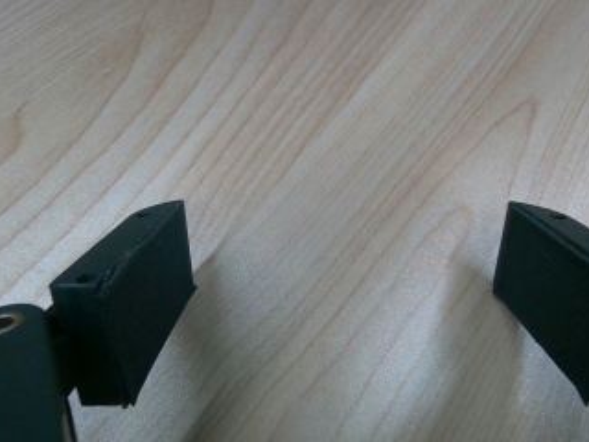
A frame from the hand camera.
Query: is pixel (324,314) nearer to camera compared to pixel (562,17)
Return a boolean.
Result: True
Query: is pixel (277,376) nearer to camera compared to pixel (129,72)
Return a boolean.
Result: True
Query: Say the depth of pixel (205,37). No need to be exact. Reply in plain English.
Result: Somewhere near 144 millimetres.
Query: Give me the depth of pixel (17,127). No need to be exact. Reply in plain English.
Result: About 129 millimetres from the camera.
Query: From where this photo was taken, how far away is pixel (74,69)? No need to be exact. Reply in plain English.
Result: It's 140 millimetres away.
